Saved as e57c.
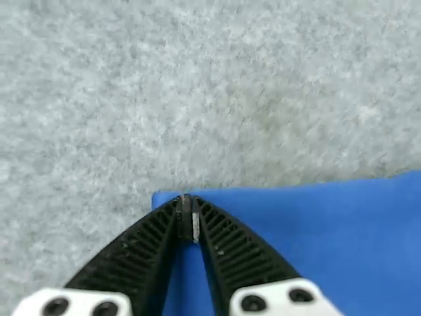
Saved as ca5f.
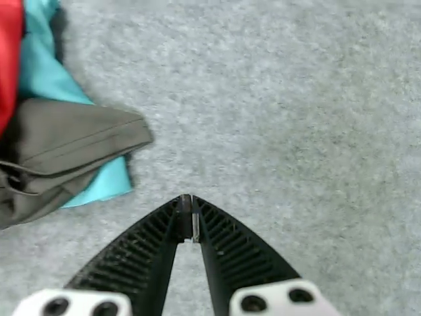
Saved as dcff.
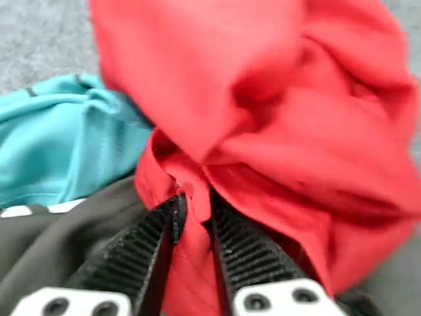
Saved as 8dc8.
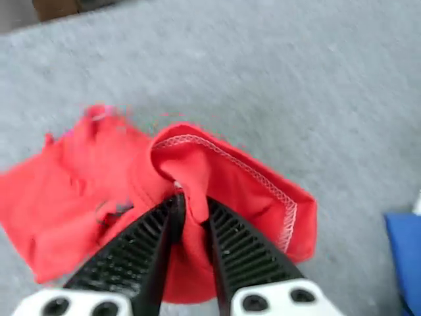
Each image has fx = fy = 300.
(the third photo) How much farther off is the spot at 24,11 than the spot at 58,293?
14.8 cm
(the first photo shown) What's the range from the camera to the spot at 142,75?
15.6 cm
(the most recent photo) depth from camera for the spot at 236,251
9.6 cm
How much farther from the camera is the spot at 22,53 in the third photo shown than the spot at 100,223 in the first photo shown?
8.5 cm
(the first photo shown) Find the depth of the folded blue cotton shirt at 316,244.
14.0 cm
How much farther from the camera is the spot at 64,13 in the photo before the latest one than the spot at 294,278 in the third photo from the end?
13.8 cm
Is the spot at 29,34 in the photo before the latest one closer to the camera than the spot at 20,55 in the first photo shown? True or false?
False
